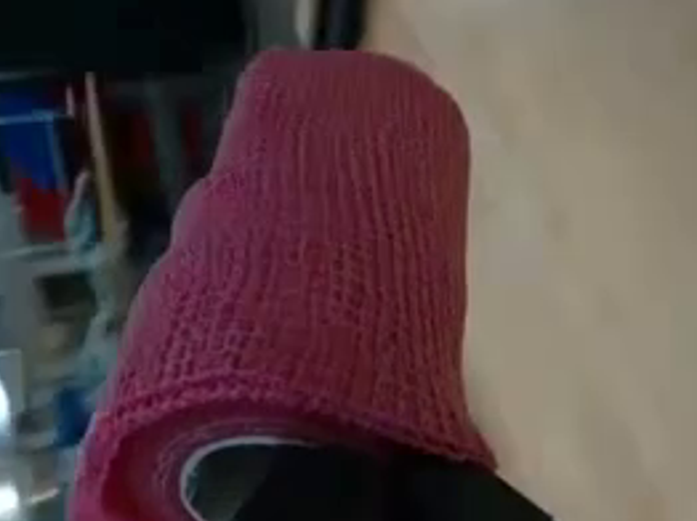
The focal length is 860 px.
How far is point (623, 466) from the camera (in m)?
0.404
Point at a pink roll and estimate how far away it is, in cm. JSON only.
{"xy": [296, 320], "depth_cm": 9.7}
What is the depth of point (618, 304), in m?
0.391
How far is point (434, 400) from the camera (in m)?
0.096
